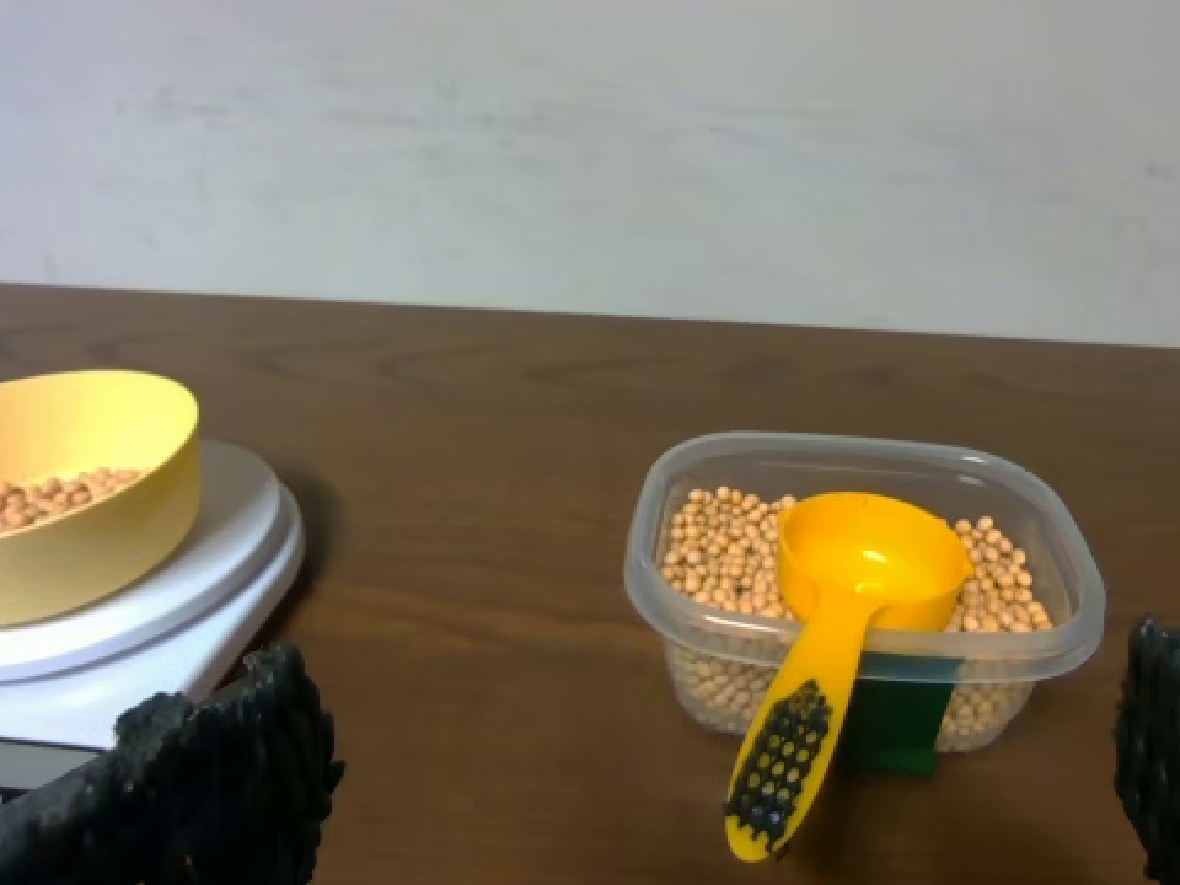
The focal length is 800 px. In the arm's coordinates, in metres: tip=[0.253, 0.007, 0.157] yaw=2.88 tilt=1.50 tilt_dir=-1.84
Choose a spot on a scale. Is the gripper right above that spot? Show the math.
Scale: at (30, 687)
Where the gripper would land: below the image
Offset right in the image ~ -0.227 m
Offset up in the image ~ 0.129 m
Image right, in the arm's axes = (cos(yaw), sin(yaw)) = (cos(2.88), sin(2.88)) = (-0.966, 0.259)
Image up, in the arm's axes = (-sin(yaw), cos(yaw)) = (-0.259, -0.966)
Move = offset right * image right + offset up * image up = -0.227 * (-0.966, 0.259) + 0.129 * (-0.259, -0.966) = (0.186, -0.183) m
Target = tip + move = (0.253, 0.007) + (0.186, -0.183) = (0.439, -0.176) m
Length of the move = sqrt(0.186**2 + (-0.183)**2) = 0.261 m
Lined up (within 0.02 m)? 0.261 >= 0.02, so no
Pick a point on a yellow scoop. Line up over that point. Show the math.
Yellow scoop: at (876, 566)
Where the gripper would land: below the image
Offset right in the image ~ 0.064 m
Offset up in the image ~ 0.161 m
Image right, in the arm's axes = (cos(yaw), sin(yaw)) = (cos(2.88), sin(2.88)) = (-0.966, 0.259)
Image up, in the arm's axes = (-sin(yaw), cos(yaw)) = (-0.259, -0.966)
Move = offset right * image right + offset up * image up = 0.064 * (-0.966, 0.259) + 0.161 * (-0.259, -0.966) = (-0.104, -0.139) m
Target = tip + move = (0.253, 0.007) + (-0.104, -0.139) = (0.149, -0.132) m
Length of the move = sqrt((-0.104)**2 + (-0.139)**2) = 0.174 m
Lined up before moving (within 0.02 m)? 0.174 >= 0.02, so no
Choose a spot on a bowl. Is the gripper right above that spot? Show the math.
Bowl: at (74, 421)
Where the gripper would land: below the image
Offset right in the image ~ -0.264 m
Offset up in the image ~ 0.228 m
Image right, in the arm's axes = (cos(yaw), sin(yaw)) = (cos(2.88), sin(2.88)) = (-0.966, 0.259)
Image up, in the arm's axes = (-sin(yaw), cos(yaw)) = (-0.259, -0.966)
Move = offset right * image right + offset up * image up = -0.264 * (-0.966, 0.259) + 0.228 * (-0.259, -0.966) = (0.196, -0.289) m
Target = tip + move = (0.253, 0.007) + (0.196, -0.289) = (0.449, -0.282) m
Length of the move = sqrt(0.196**2 + (-0.289)**2) = 0.349 m
Lined up (within 0.02 m)? 0.349 >= 0.02, so no
